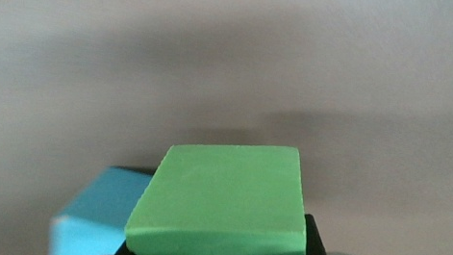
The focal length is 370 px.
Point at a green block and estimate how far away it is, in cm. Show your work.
Position in the image: (215, 236)
Edges: (126, 234), (305, 234)
Apparent span = 305 - 126 = 179 px
Actual span: about 5.7 cm
Depth = focal length * actual span / apparent span = 370 * 5.7 / 179 = 11.8 cm
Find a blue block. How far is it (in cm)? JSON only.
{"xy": [88, 232], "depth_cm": 19.0}
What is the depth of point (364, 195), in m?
0.233
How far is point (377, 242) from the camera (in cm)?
24.0
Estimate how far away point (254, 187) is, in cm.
14.0
